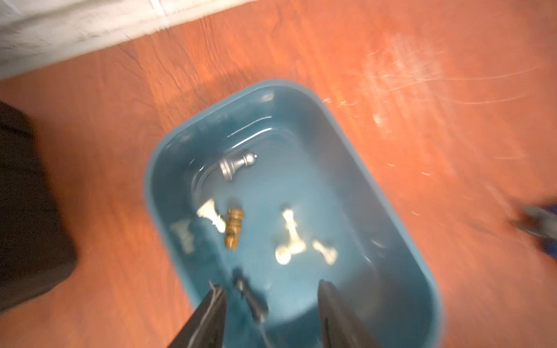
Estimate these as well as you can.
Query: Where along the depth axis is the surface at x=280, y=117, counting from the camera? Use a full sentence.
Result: In camera coordinates, the surface at x=280, y=117 has a depth of 9.1 inches.
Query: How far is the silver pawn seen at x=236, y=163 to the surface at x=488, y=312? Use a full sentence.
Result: The 3D distance between the silver pawn seen at x=236, y=163 and the surface at x=488, y=312 comes to 12.7 inches.
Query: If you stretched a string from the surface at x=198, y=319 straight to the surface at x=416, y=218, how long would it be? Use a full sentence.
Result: In the real scene, the surface at x=198, y=319 and the surface at x=416, y=218 are separated by 9.8 inches, point to point.
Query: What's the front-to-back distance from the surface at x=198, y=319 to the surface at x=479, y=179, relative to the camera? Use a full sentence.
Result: Relative to the surface at x=198, y=319, the surface at x=479, y=179 is further back by 6.6 inches.
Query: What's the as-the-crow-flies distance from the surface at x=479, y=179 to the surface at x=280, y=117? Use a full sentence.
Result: The vector from the surface at x=479, y=179 to the surface at x=280, y=117 has a length of 10.0 inches.
